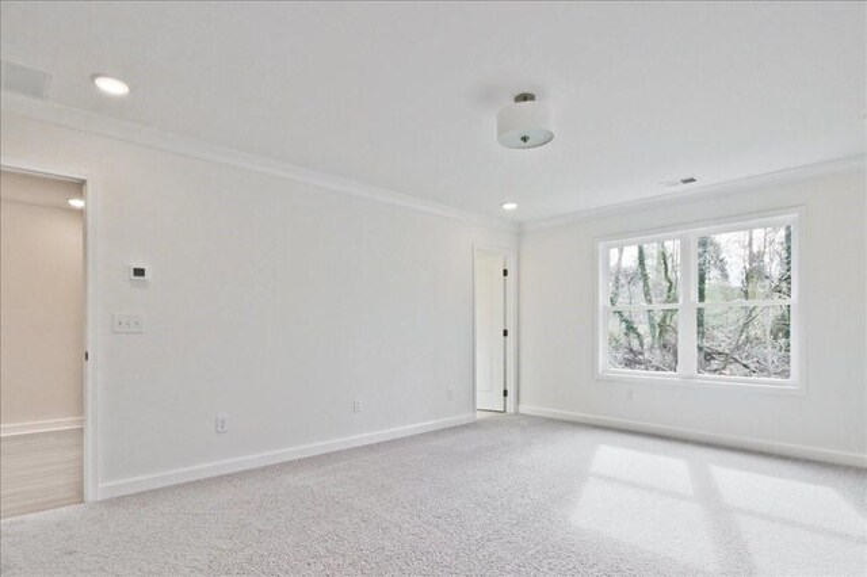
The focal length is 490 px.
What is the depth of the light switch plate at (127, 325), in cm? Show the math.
Edge pixels: (111, 324), (144, 324)
Physical size ≈ 20.9 cm
Size in the image = 144 − 111 = 33 px
Depth = focal length × physical size / size in the image = 490 × 20.9 / 33 = 310.3 cm
